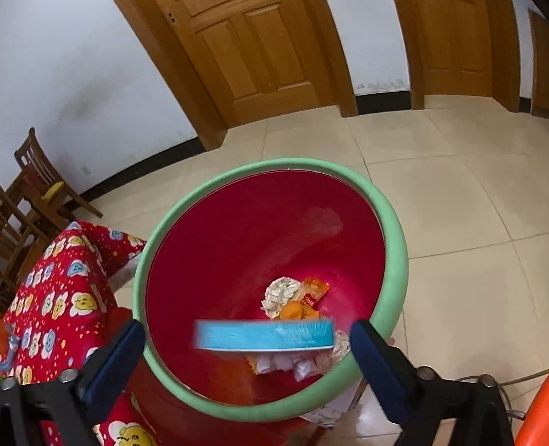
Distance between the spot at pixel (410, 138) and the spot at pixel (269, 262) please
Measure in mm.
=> 1082
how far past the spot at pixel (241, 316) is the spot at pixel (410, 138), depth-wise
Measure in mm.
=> 686
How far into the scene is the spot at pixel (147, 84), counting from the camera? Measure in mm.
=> 1204
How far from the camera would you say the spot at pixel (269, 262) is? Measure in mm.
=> 378
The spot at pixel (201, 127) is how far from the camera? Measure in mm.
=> 1444
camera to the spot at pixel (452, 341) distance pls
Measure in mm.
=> 486
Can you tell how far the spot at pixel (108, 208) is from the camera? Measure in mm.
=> 1642
